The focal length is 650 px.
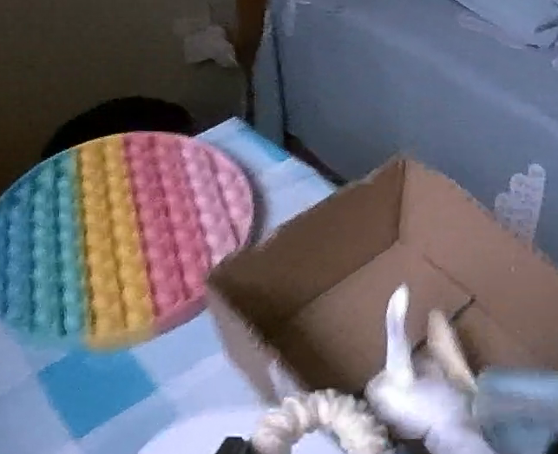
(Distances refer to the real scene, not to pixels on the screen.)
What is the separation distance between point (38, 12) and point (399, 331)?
36.59 inches

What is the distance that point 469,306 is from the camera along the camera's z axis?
347 millimetres

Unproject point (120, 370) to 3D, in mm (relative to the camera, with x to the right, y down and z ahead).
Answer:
(-88, 77, 343)

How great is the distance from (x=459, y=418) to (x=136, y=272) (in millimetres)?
211

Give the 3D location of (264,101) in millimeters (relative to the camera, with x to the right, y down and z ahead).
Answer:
(-27, -218, 1113)

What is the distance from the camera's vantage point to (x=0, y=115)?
1.037 metres

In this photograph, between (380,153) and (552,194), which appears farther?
(380,153)

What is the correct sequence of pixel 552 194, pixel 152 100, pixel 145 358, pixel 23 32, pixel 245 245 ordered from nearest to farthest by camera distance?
1. pixel 145 358
2. pixel 245 245
3. pixel 552 194
4. pixel 23 32
5. pixel 152 100

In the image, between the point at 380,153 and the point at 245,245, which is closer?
the point at 245,245

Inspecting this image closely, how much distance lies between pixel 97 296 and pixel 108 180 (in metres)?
0.109

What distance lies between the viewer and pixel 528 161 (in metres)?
0.708

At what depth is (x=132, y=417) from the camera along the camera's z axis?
32.0 cm

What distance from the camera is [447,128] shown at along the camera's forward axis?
0.802 metres

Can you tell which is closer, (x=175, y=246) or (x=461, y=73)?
(x=175, y=246)

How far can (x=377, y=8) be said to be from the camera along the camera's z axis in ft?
2.921

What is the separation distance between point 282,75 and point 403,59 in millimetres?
305

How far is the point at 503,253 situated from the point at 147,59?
3.214 ft

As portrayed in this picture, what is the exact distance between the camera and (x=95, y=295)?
0.371 m

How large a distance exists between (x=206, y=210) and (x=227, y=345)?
0.409 feet

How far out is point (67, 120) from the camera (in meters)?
1.129

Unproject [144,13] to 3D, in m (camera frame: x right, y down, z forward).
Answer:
(-0.243, -0.385, 1.102)

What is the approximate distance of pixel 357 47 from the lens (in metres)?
0.890

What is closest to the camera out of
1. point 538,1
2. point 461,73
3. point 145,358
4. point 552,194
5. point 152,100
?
point 145,358
